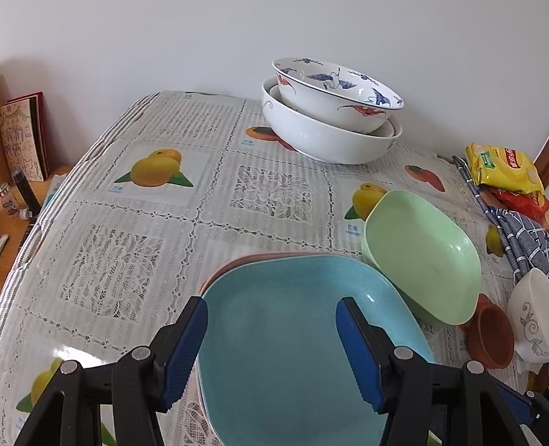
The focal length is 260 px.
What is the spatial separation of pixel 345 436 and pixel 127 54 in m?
0.59

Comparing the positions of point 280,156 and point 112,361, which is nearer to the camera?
point 112,361

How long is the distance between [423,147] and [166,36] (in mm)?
542

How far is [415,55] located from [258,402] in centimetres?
53.6

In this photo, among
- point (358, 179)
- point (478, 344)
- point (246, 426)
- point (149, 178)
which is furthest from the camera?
point (358, 179)

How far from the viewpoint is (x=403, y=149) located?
16.92 inches

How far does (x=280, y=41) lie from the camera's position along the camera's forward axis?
1.171 feet

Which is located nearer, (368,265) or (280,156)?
(368,265)

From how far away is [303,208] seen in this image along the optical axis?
0.26m

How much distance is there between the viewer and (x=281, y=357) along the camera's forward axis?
0.16 m

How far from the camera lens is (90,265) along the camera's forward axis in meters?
0.18

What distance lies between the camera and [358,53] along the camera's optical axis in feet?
1.19

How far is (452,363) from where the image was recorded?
6.95 inches

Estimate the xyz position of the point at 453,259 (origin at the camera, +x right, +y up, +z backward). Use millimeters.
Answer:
(214, -40, -259)

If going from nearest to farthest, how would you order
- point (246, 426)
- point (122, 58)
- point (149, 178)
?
point (246, 426)
point (149, 178)
point (122, 58)

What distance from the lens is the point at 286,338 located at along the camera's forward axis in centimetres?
16.8

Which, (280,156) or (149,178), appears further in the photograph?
(280,156)

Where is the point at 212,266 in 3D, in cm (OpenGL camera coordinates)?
(-4.9, -3.4, -20.2)

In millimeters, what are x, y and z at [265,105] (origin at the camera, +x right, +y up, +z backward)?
(-11, 144, -298)

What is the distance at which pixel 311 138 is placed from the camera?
10.88 inches

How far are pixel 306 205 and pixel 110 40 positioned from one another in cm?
46.8

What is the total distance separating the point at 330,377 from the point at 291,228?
13.6cm

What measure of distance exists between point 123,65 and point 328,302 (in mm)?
509
